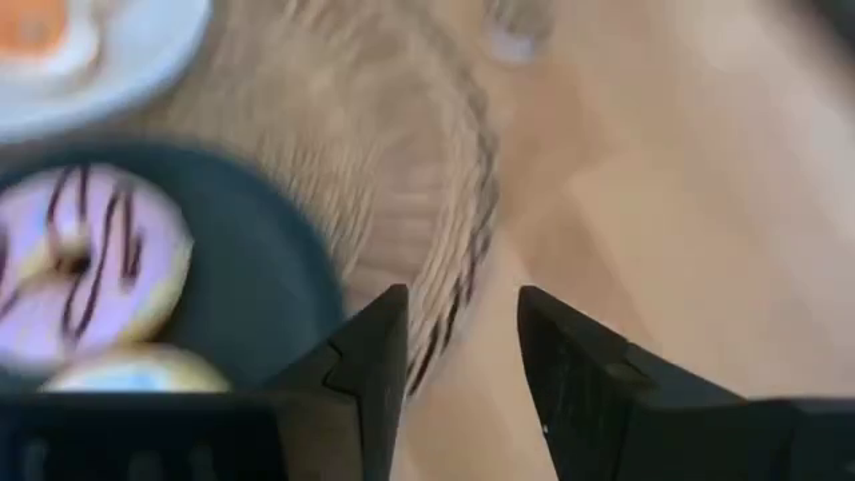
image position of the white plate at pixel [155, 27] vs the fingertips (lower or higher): higher
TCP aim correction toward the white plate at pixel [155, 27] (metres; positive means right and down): [-0.17, -0.08]
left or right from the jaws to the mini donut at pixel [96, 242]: left
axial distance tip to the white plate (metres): 0.18
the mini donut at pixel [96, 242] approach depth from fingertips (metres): 0.07
